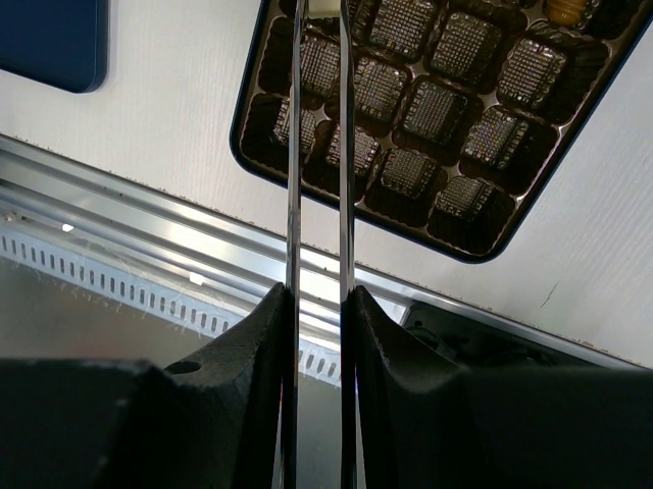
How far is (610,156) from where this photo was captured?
25.6 cm

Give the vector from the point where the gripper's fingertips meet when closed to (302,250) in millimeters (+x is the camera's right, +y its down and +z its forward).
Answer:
(-18, -13, 184)

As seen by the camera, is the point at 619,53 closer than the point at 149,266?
Yes

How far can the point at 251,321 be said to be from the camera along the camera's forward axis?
10.7cm

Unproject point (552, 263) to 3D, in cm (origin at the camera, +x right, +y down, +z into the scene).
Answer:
(16.6, 1.4, 29.3)

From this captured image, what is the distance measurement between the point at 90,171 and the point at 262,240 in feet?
0.541

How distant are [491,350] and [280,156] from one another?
0.739ft

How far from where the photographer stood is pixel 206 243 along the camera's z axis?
1.149 feet

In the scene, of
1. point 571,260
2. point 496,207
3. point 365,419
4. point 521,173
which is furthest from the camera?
point 571,260

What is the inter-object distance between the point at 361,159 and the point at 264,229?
10.6 centimetres

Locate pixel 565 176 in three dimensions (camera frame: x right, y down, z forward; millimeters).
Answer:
(160, -45, 267)

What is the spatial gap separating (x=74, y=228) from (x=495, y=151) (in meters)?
0.370

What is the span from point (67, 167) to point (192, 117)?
0.136 metres

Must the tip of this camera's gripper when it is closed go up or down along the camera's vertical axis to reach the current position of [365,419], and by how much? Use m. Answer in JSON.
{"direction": "down", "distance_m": 0.024}

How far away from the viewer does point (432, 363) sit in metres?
0.080

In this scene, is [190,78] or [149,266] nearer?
[190,78]

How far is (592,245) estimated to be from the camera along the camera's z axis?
281 millimetres

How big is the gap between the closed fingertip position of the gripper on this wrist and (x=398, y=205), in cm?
13.8

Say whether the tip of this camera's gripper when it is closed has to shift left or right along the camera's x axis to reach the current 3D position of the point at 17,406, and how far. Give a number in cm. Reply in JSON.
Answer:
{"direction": "left", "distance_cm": 2.2}

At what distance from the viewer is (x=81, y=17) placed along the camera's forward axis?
29.0cm

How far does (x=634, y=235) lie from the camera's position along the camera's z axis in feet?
0.895

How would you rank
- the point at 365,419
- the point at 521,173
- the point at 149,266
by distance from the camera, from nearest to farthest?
1. the point at 365,419
2. the point at 521,173
3. the point at 149,266

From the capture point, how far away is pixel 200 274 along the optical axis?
364 millimetres

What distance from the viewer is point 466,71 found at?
25.0 cm

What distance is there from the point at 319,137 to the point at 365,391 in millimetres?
192

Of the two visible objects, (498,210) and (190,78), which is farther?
(190,78)

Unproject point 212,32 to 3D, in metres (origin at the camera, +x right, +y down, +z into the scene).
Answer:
(-0.081, -0.148, 0.277)
